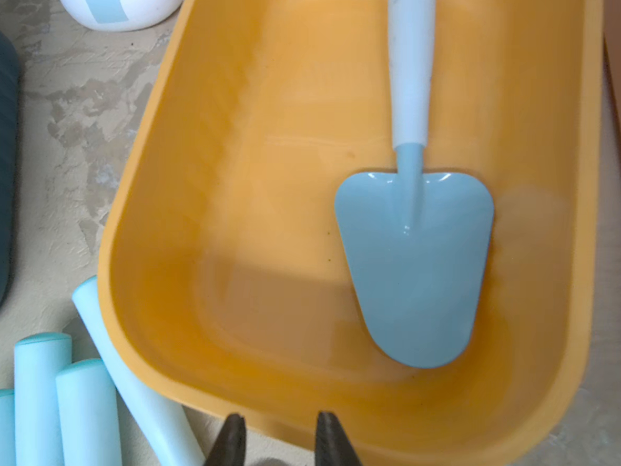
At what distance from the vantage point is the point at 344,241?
18.0cm

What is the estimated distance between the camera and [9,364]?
0.628 ft

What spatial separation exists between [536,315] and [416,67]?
123 mm

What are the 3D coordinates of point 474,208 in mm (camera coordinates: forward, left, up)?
(176, -76, 11)

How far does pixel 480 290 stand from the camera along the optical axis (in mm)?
166

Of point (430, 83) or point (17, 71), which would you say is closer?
point (430, 83)

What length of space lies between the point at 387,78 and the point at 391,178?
0.208 feet

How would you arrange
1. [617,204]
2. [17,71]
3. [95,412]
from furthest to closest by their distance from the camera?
1. [17,71]
2. [617,204]
3. [95,412]

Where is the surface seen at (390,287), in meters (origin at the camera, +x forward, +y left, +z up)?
(0.171, -0.037, -0.024)

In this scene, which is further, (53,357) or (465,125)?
(465,125)

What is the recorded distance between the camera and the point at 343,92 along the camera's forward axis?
214 mm

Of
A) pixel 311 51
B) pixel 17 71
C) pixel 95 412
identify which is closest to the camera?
pixel 95 412

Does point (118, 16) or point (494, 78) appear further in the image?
point (118, 16)

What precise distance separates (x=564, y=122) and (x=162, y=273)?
17.0 cm

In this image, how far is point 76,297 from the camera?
0.165 m

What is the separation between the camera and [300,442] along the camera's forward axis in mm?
110

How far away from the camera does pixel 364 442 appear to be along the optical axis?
11.3 centimetres

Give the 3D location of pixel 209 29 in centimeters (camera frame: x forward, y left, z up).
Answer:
(17.8, 5.2, 9.6)

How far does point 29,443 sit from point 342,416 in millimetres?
153

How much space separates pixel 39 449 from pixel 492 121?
0.273 meters

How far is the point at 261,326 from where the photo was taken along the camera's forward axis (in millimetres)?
180

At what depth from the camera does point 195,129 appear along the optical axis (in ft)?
0.579
